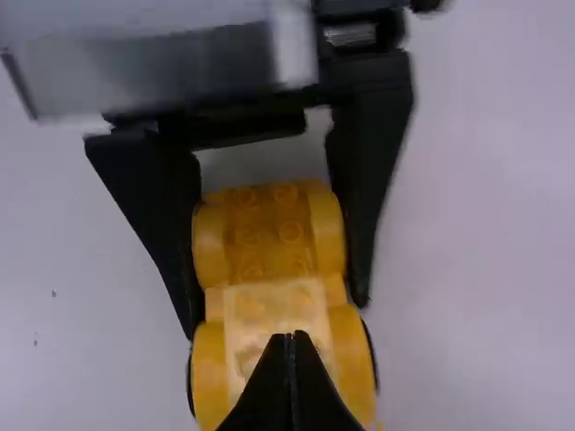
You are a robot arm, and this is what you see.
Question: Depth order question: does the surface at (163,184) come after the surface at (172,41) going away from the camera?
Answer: yes

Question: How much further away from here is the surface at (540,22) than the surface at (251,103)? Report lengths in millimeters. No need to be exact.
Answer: 120 mm

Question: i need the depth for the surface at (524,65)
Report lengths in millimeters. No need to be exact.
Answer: 210 mm

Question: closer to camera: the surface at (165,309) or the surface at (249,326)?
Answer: the surface at (249,326)

